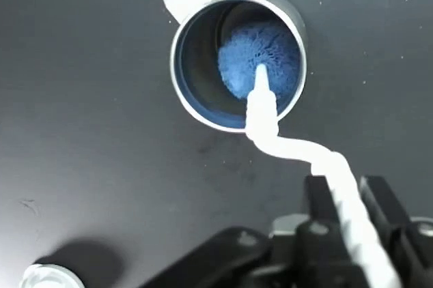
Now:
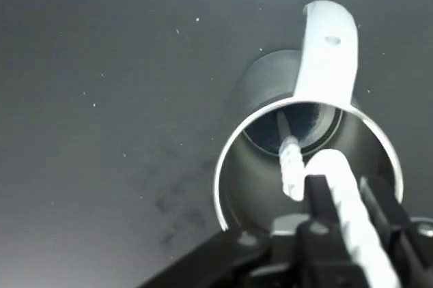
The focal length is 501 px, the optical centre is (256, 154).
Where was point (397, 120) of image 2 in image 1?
[420, 86]
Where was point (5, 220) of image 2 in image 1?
[72, 106]
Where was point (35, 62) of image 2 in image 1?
out of view
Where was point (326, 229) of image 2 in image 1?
on the gripper
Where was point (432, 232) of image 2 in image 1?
on the gripper
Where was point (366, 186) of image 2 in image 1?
on the gripper
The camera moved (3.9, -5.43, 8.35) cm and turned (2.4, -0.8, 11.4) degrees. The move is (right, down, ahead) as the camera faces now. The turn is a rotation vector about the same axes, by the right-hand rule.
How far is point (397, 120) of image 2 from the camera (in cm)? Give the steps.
In image 1: (420, 86)
Lens distortion: small
With the camera's turn undone = (420, 86) rotated by (-2.4, 0.8, -11.4) degrees = (412, 75)
Parallax in y = 75 - 120 = -45 px
Pixels from centre = 75 - 154 = -79 px
Depth = (focal length * move down - pixels from centre * move ahead) / parallax = (501 * (-5.43) - (-79) * 8.35) / (-45) = (-2720.43 - (-659.65)) / (-45) = -2060.78 / (-45) = 45.8 cm
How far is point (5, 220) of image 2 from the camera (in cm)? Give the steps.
In image 1: (72, 106)
Lens distortion: small
With the camera's turn undone = (72, 106) rotated by (-2.4, 0.8, -11.4) degrees = (76, 163)
Parallax in x = 76 - 5 = 71 px
Pixels from centre = 76 - 256 = -180 px
Depth = (focal length * move right - pixels from centre * move ahead) / parallax = (501 * 3.9 - (-180) * 8.35) / 71 = (1953.9 - (-1503)) / 71 = 3456.9 / 71 = 48.7 cm
